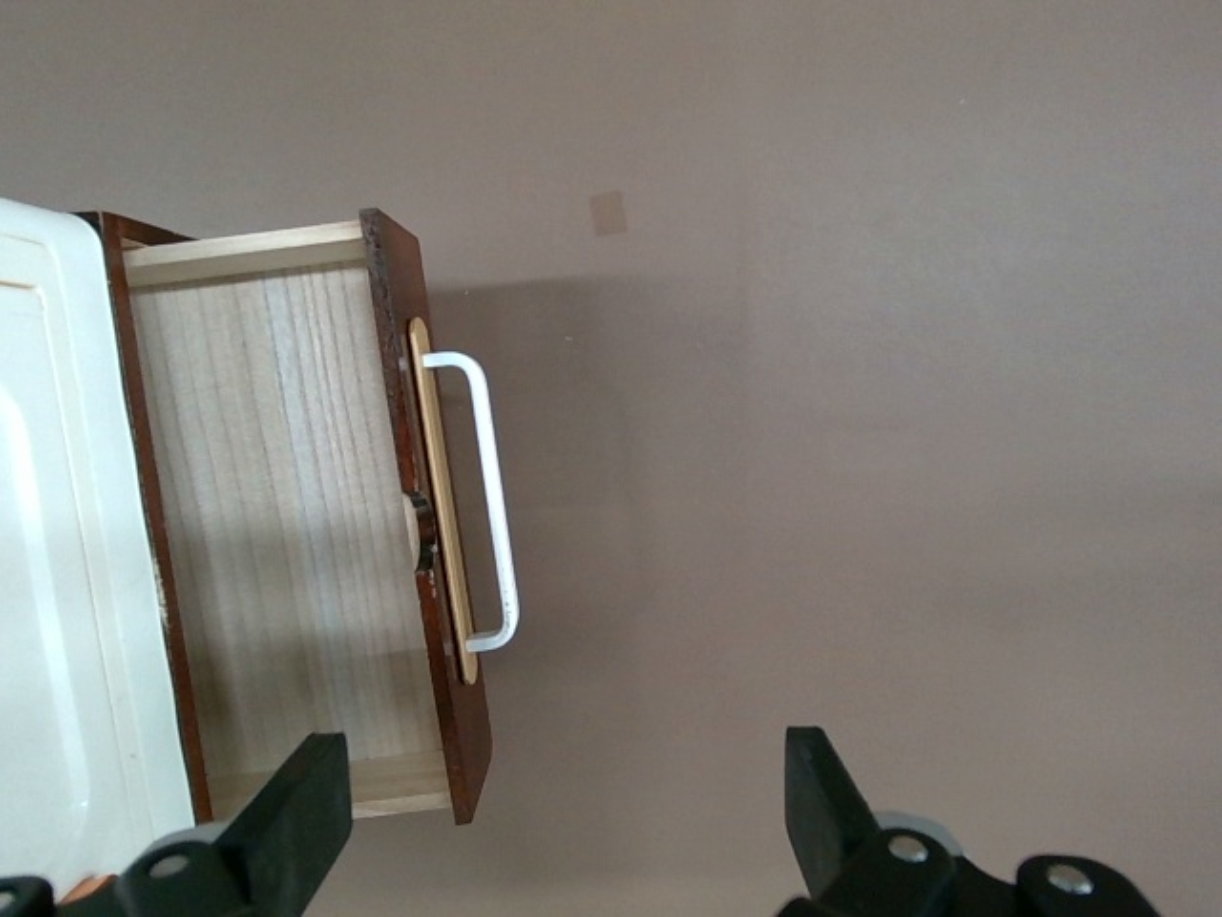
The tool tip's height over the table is 15.7 inches.
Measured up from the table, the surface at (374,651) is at 6.0 inches.
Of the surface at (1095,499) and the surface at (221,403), the surface at (221,403) is higher.
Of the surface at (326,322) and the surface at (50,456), the surface at (326,322) is lower.
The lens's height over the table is 21.8 inches.
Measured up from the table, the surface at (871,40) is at 0.0 inches.
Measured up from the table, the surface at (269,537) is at 6.3 inches.
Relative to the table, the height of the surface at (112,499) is 9.0 inches.
